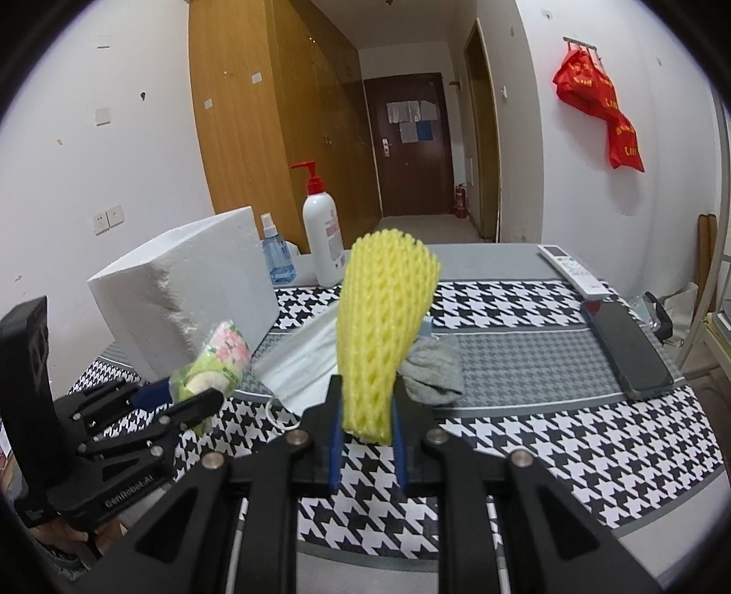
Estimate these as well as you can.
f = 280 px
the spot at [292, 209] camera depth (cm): 144
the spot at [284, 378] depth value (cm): 22
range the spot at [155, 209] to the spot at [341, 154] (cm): 160
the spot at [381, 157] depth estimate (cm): 338
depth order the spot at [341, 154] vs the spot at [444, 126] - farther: spot at [444, 126]
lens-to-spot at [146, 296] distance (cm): 20
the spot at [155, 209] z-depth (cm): 106
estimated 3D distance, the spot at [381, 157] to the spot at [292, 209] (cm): 254
